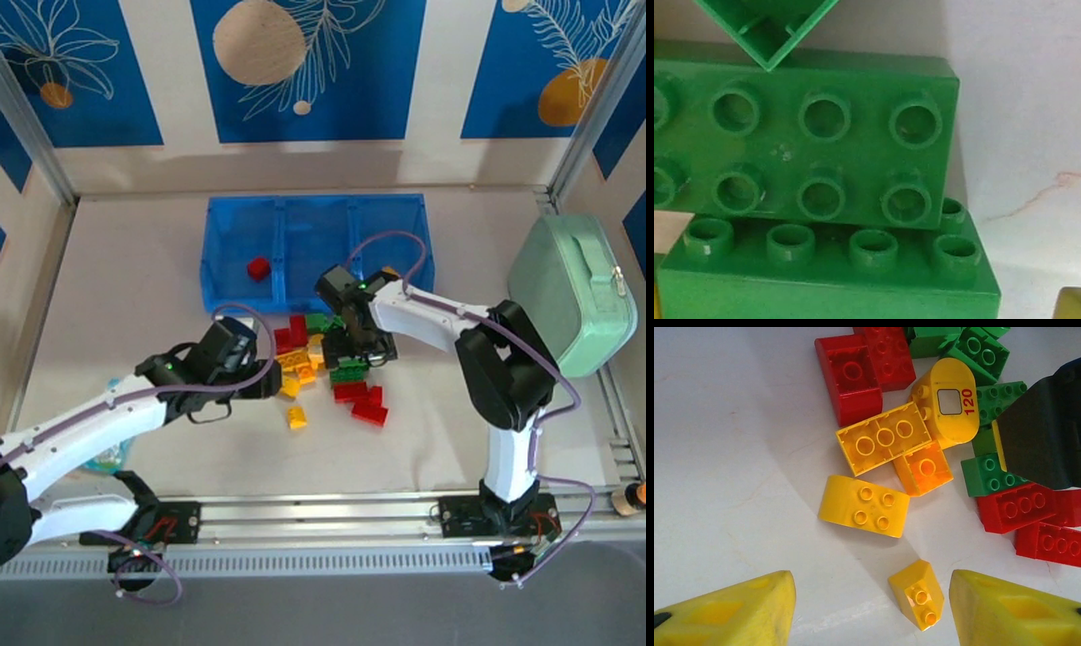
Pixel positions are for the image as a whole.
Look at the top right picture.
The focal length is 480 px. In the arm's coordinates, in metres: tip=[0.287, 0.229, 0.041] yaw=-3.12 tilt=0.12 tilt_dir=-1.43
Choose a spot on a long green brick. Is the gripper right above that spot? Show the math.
Long green brick: pixel (828, 296)
Going straight down, the gripper lands at: (862, 308)
Gap right in the picture ~ -0.007 m
Gap up in the picture ~ 0.007 m
Picture right, in the arm's axes = (cos(yaw), sin(yaw)) = (cos(-3.12), sin(-3.12)) = (-1.000, -0.022)
Picture up, in the arm's axes = (-sin(yaw), cos(yaw)) = (0.022, -1.000)
Move = gap right * picture right + gap up * picture up = -0.007 * (-1.000, -0.022) + 0.007 * (0.022, -1.000) = (0.007, -0.007) m
Goal = tip + move = (0.287, 0.229) + (0.007, -0.007) = (0.294, 0.222) m
Length of the move = sqrt(0.007**2 + (-0.007)**2) = 0.010 m
Lined up (within 0.02 m)? 0.010 < 0.02, so yes
